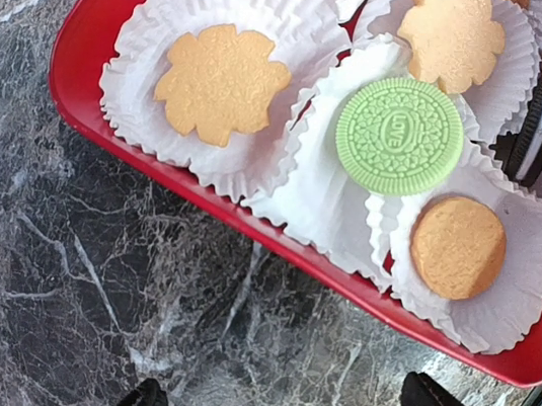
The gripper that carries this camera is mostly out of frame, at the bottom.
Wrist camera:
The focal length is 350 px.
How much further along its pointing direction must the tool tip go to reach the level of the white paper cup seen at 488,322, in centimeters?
3.0
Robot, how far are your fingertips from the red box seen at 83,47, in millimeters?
115
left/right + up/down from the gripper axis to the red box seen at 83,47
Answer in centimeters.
5.6 left, 9.7 up
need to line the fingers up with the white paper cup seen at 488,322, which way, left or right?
right
